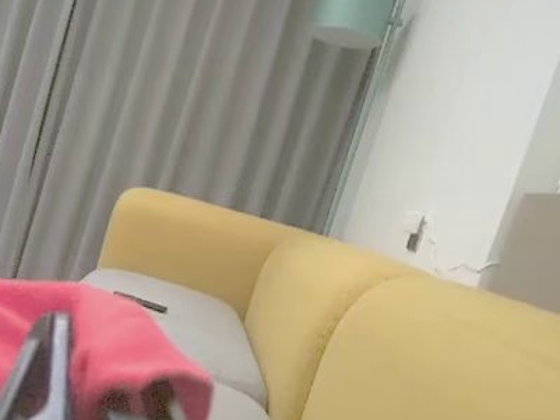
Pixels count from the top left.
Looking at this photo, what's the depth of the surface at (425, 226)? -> Somewhere near 7 feet.
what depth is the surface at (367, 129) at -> Its depth is about 11 feet.
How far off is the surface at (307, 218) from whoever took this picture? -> Close to 12 feet.
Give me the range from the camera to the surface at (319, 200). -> Around 12 feet.
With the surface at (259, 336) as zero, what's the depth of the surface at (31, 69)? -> 5 feet farther.
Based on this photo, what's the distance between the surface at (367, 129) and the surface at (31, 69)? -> Around 5 feet, point to point.
